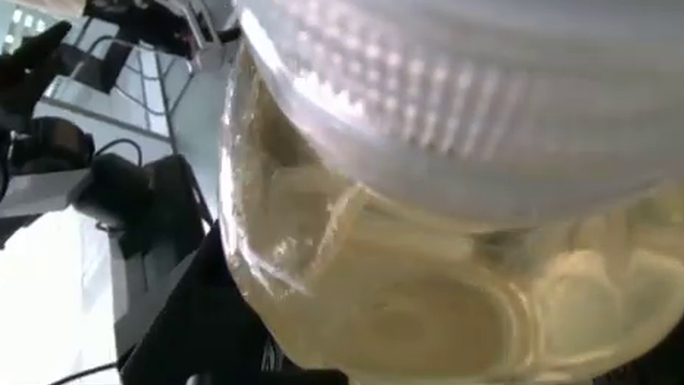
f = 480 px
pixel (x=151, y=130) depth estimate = 2.94 meters
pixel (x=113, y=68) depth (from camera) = 2.84 meters
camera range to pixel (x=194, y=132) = 2.65 meters
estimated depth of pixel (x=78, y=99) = 2.85 meters
